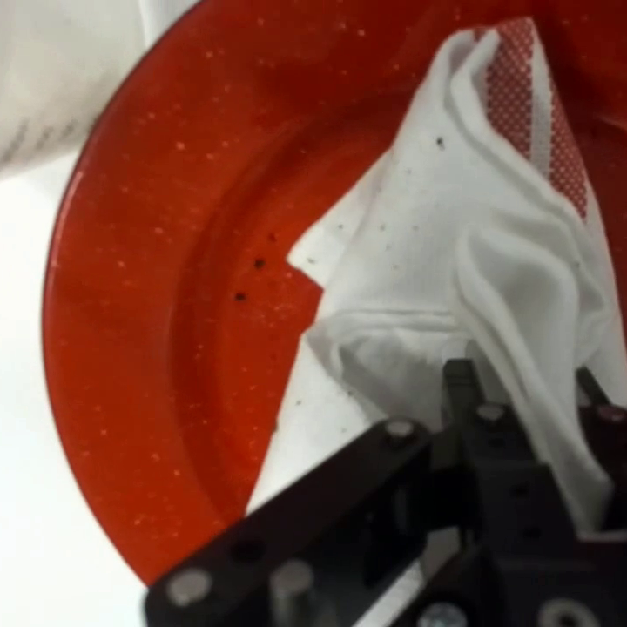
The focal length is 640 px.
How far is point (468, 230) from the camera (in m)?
0.15
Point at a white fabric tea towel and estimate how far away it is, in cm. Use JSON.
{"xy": [455, 253], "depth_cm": 15.2}
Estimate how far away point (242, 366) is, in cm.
19.6
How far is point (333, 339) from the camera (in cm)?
16.0
